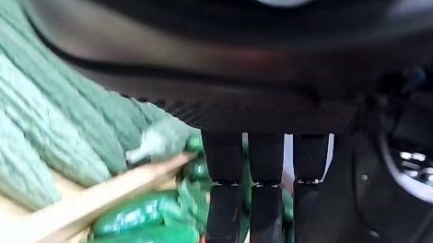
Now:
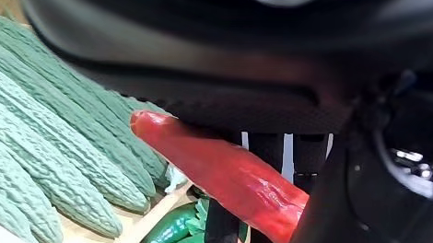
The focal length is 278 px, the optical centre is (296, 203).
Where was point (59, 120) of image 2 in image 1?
[1, 60]
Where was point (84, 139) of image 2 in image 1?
[32, 87]
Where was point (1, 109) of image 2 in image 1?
out of view
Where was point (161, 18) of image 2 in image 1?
on the gripper
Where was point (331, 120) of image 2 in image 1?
on the gripper
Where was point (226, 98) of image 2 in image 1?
on the gripper
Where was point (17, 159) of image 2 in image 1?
out of view
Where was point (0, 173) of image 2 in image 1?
out of view
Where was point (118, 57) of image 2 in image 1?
on the gripper
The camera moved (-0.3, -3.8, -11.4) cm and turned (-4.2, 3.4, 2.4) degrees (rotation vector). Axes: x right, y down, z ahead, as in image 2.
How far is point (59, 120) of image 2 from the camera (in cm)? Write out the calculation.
In image 1: (1, 60)
Lens distortion: too large to triangulate
Estimated depth ~ 34.4 cm
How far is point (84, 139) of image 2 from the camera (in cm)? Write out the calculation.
In image 1: (32, 87)
Lens distortion: small
With the camera's turn undone = (32, 87) rotated by (4.2, -3.4, -2.4) degrees = (-17, 67)
Parallax in x = -17 - 84 = -101 px
Pixels from centre = -17 - 296 = -313 px
Depth = (focal length * move right - pixels from centre * move ahead) / parallax = (278 * (-0.3) - (-313) * (-11.4)) / (-101) = (-83.4 - 3568.2) / (-101) = -3651.6 / (-101) = 36.2 cm
